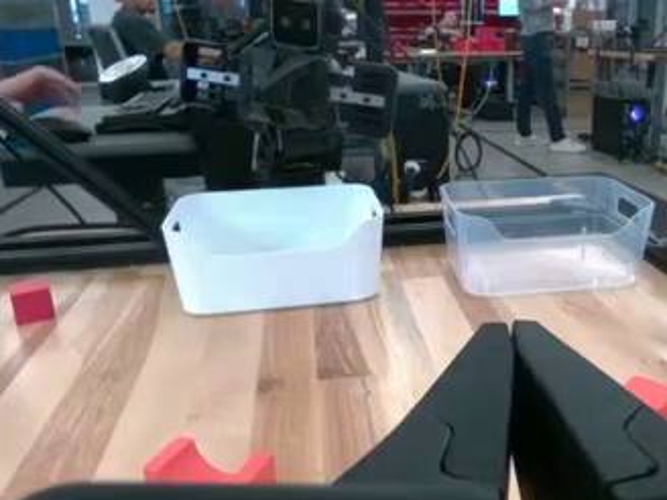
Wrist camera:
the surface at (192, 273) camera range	60.7 centimetres
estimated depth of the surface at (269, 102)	53.7 centimetres
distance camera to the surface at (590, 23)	474.6 centimetres
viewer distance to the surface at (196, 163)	116.6 centimetres
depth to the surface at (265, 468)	36.3 centimetres
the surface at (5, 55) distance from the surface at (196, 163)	448.0 centimetres
